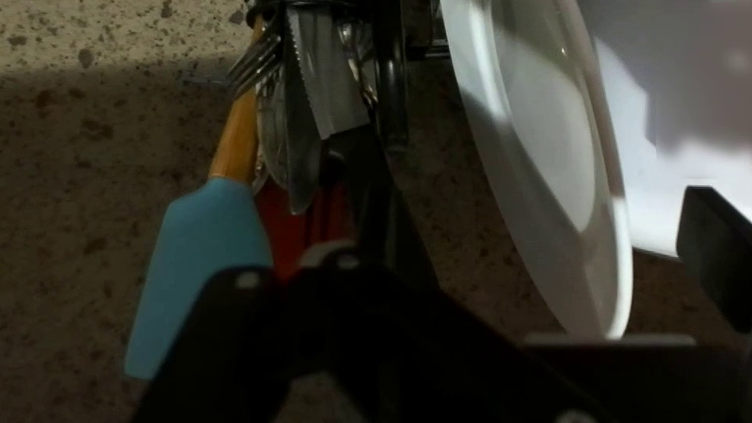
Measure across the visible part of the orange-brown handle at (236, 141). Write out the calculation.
Actual size ~ 5.0 cm
Edges: (230, 178), (245, 92)
Apparent size = sqrt((245 - 230)**2 + (178 - 92)**2) = 87 px
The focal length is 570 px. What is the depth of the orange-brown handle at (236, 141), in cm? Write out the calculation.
Depth = focal length * actual size / apparent size = 570 * 5.0 / 87 = 32.8 cm
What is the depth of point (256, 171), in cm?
32.7
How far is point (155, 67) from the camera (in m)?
0.404
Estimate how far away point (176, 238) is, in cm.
27.5
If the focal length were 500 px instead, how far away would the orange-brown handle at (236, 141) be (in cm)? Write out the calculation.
Depth = focal length * actual size / apparent size = 500 * 5.0 / 87 = 28.7 cm
